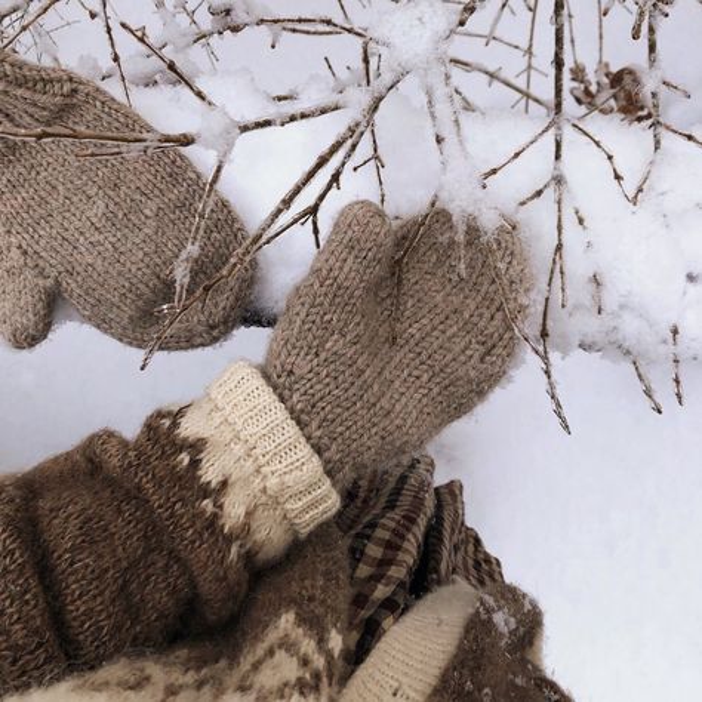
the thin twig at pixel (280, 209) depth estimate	0.599 metres
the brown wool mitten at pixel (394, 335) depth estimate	0.761 metres
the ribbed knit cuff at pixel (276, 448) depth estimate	0.724 metres
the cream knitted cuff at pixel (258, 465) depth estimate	0.723 metres
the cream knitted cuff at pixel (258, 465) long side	0.106 metres
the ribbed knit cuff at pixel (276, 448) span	0.107 metres
